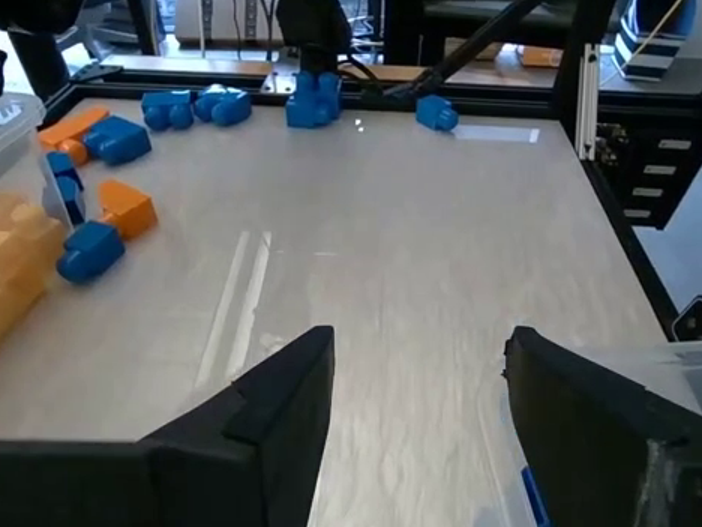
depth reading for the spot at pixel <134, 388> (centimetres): 37.8
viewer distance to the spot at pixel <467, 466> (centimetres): 33.5
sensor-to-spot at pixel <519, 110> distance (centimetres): 69.9
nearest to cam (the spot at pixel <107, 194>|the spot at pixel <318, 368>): spot at pixel <318, 368>
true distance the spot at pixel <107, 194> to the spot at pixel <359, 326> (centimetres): 30.1
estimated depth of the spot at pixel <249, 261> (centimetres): 48.1
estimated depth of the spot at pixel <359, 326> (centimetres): 42.4
